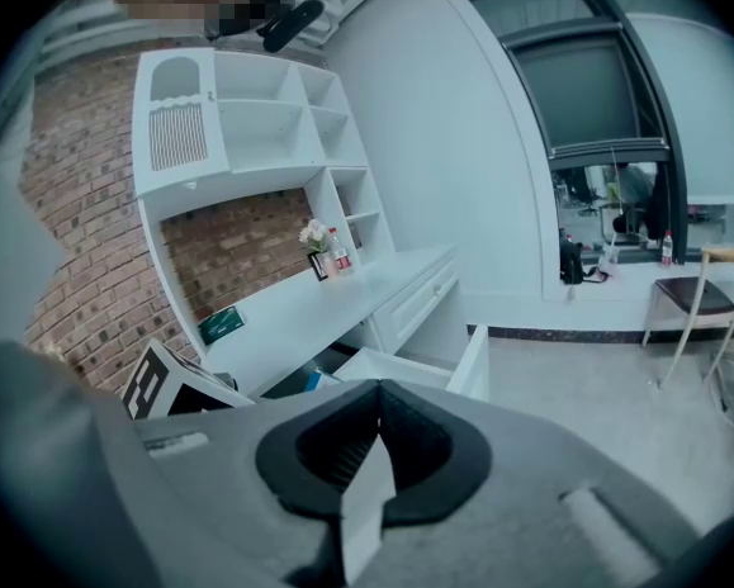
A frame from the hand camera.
The depth of the surface at (503, 309) exceeds that of the surface at (429, 271) by 40.2 cm.
The depth of the surface at (417, 335) exceeds that of the surface at (363, 357) by 69.6 cm.
The depth of the surface at (301, 191) exceeds that of the surface at (206, 274) by 28.0 cm.
The photo places the surface at (278, 193) at a depth of 89.9 cm.
Between the surface at (363, 357) and the surface at (206, 274), the distance is 76.8 cm.
